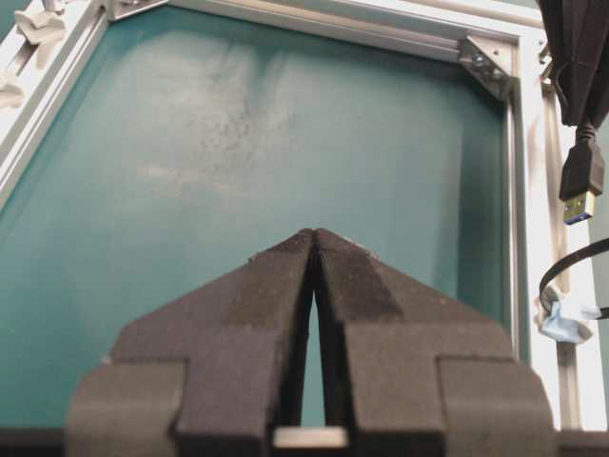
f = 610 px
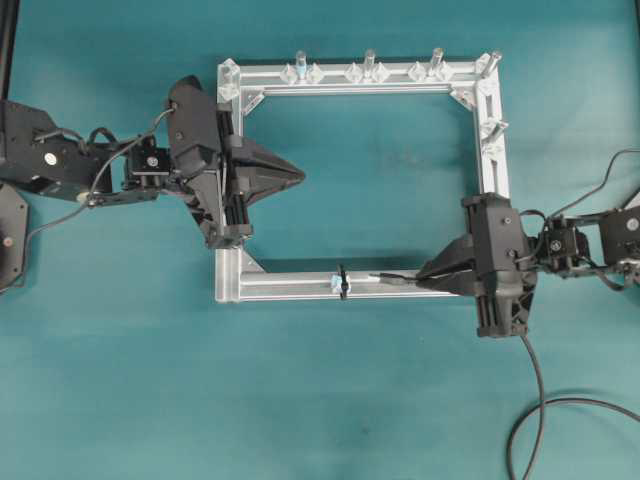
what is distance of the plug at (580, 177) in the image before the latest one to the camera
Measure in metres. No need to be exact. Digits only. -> 0.25
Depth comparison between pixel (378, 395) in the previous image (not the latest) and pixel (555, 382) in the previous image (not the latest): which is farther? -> pixel (555, 382) in the previous image (not the latest)
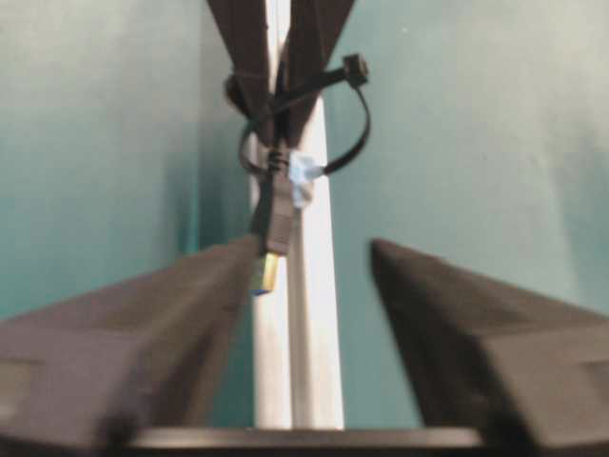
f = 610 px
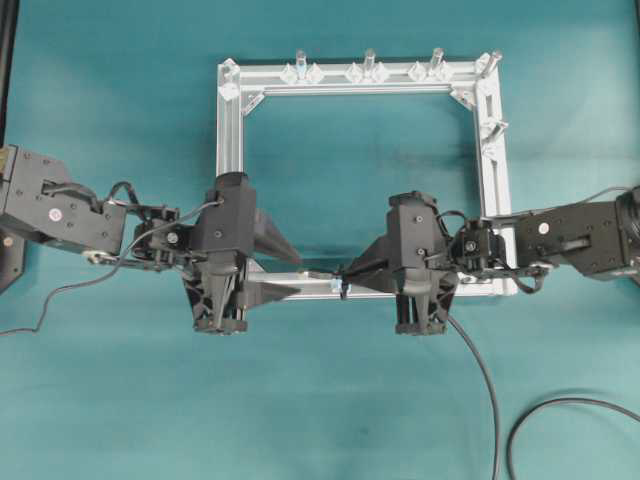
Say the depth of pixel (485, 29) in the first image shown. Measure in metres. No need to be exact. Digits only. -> 0.36
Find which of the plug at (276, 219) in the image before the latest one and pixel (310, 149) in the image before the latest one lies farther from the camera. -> pixel (310, 149) in the image before the latest one
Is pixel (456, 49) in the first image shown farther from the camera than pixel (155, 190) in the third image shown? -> yes
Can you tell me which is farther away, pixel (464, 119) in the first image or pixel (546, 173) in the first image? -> pixel (464, 119) in the first image
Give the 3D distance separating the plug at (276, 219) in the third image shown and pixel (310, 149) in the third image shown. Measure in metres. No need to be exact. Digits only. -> 0.06
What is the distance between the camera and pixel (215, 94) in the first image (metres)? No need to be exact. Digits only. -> 0.34
